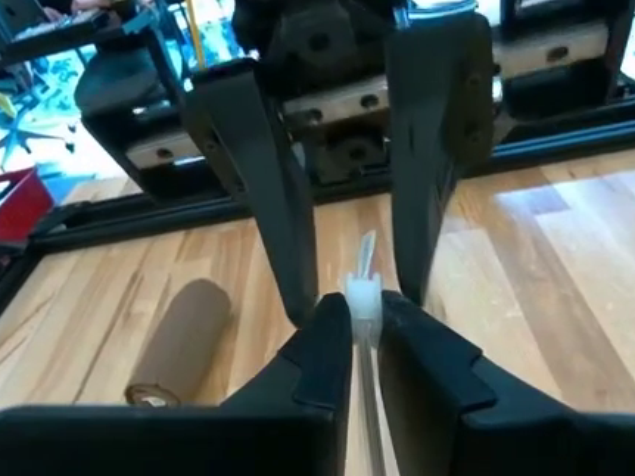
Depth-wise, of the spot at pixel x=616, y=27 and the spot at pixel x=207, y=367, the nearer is the spot at pixel x=616, y=27.
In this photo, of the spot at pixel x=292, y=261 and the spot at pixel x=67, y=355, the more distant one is the spot at pixel x=67, y=355.
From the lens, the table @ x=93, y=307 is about 46.6 cm away.
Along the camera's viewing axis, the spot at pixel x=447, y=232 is 44.0 cm out.
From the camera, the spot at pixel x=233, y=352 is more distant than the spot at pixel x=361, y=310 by 28.3 cm.
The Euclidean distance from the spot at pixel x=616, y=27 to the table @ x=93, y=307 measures 46.8 cm.
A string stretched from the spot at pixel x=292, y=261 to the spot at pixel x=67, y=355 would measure 37.4 cm.
